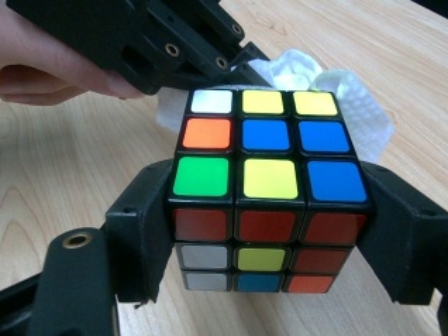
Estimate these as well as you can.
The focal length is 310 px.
To put a marker next to the wipe at 348,106 on the side farthest from the scrambled puzzle cube at 269,188, should it go on the left or right of the wipe at 348,106 in the photo?
A) right
B) left
A) right
Reading this image like a line of Arabic text, which would you reach first, the scrambled puzzle cube at 269,188 or the wipe at 348,106?
A) the scrambled puzzle cube
B) the wipe
B) the wipe
Would the scrambled puzzle cube at 269,188 need a longer hook than the wipe at 348,106 to pull it in to the camera?
A) no
B) yes
A) no
Going from the top of the image toward the bottom, which do you get to later: the wipe at 348,106 or the scrambled puzzle cube at 269,188?
A) the wipe
B) the scrambled puzzle cube
B) the scrambled puzzle cube
If a robot cleared objects in order of distance from the camera, nearest first, would the wipe at 348,106 be cleared before the scrambled puzzle cube at 269,188?
A) no
B) yes
A) no
